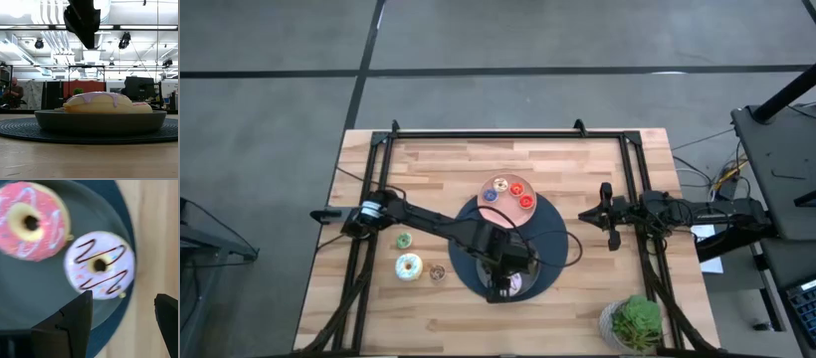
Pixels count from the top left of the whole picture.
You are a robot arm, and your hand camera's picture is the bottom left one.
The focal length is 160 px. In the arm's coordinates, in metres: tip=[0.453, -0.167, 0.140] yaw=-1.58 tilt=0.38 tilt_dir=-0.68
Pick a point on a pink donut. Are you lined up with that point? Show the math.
Pink donut: at (25, 222)
Where the gripper would land: (105, 284)
Error right in the image: about -0.083 m
Error up in the image: about 0.067 m
Image right, in the arm's axes = (cos(yaw), sin(yaw)) = (cos(-1.58), sin(-1.58)) = (-0.009, -1.000)
Image up, in the arm's axes = (-sin(yaw), cos(yaw)) = (1.000, -0.009)
Move = error right * image right + error up * image up = -0.083 * (-0.009, -1.000) + 0.067 * (1.000, -0.009) = (0.068, 0.082) m
Goal = tip + move = (0.453, -0.167) + (0.068, 0.082) = (0.521, -0.085) m
Distance to move = sqrt(0.068^2 + 0.082^2) = 0.107 m
Lined up (within 0.02 m)? 0.107 >= 0.02, so no
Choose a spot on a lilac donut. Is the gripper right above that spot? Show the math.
Lilac donut: at (99, 265)
Where the gripper would land: (105, 284)
Error right in the image: about -0.005 m
Error up in the image: about 0.021 m
Image right, in the arm's axes = (cos(yaw), sin(yaw)) = (cos(-1.58), sin(-1.58)) = (-0.009, -1.000)
Image up, in the arm's axes = (-sin(yaw), cos(yaw)) = (1.000, -0.009)
Move = error right * image right + error up * image up = -0.005 * (-0.009, -1.000) + 0.021 * (1.000, -0.009) = (0.021, 0.005) m
Goal = tip + move = (0.453, -0.167) + (0.021, 0.005) = (0.474, -0.162) m
Distance to move = sqrt(0.021^2 + 0.005^2) = 0.022 m
Lined up (within 0.02 m)? 0.022 >= 0.02, so no
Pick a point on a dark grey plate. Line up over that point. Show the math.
Dark grey plate: at (10, 294)
Where the gripper would land: (105, 284)
Error right in the image: about -0.107 m
Error up in the image: about -0.012 m
Image right, in the arm's axes = (cos(yaw), sin(yaw)) = (cos(-1.58), sin(-1.58)) = (-0.009, -1.000)
Image up, in the arm's axes = (-sin(yaw), cos(yaw)) = (1.000, -0.009)
Move = error right * image right + error up * image up = -0.107 * (-0.009, -1.000) + (-0.012) * (1.000, -0.009) = (-0.011, 0.107) m
Goal = tip + move = (0.453, -0.167) + (-0.011, 0.107) = (0.442, -0.060) m
Distance to move = sqrt((-0.011)^2 + 0.107^2) = 0.108 m
Lined up before the move (within 0.02 m)? 0.108 >= 0.02, so no
